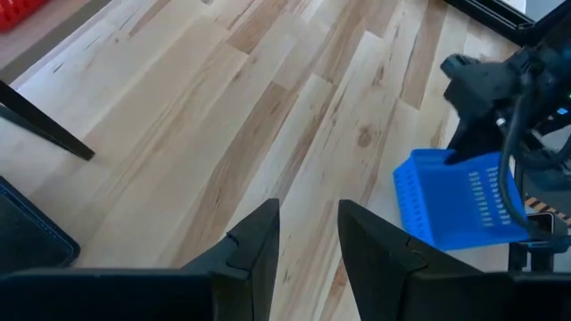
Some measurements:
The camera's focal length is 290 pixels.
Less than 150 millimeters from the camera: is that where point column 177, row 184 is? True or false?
false
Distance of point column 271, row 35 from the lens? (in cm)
43.4
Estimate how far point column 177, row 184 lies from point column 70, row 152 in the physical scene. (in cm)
11.4
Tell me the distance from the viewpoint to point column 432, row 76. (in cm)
49.9
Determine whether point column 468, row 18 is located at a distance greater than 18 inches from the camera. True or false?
true
